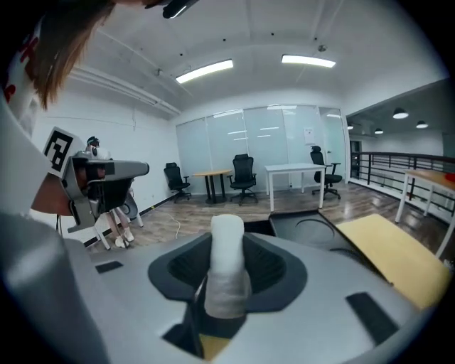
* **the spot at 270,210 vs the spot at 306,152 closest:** the spot at 270,210
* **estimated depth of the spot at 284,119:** 238 centimeters
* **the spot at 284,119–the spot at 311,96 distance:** 117 centimeters
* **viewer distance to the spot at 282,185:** 268 centimeters
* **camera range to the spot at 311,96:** 205 centimeters
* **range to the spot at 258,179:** 281 centimeters
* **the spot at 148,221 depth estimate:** 175 centimeters
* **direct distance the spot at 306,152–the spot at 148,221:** 398 centimeters
